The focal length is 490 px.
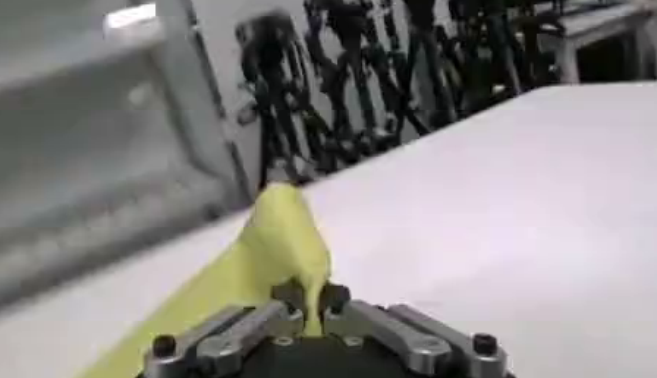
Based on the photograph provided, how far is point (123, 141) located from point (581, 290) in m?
1.23

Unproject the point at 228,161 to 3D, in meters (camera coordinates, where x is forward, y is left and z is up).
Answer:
(0.995, 0.212, 0.057)

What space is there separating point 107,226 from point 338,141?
638 millimetres

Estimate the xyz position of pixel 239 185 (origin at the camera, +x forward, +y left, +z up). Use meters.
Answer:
(0.984, 0.185, 0.008)

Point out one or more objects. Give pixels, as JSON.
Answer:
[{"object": "yellow-green T-shirt cloth", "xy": [251, 273]}]

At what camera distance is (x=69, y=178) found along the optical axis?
123.8 cm

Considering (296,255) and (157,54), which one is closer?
(296,255)

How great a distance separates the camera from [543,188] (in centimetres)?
47.3

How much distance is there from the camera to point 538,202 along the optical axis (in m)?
0.45

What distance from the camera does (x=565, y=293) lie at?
318mm

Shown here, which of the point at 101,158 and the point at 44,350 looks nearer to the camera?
the point at 44,350

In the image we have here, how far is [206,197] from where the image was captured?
3.317 ft

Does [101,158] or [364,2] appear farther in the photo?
[364,2]

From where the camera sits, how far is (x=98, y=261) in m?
1.25

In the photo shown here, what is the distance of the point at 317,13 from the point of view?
1.27 meters

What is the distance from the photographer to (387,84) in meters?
1.49

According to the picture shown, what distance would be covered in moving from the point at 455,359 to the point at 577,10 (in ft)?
6.77

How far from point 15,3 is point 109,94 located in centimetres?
32.6
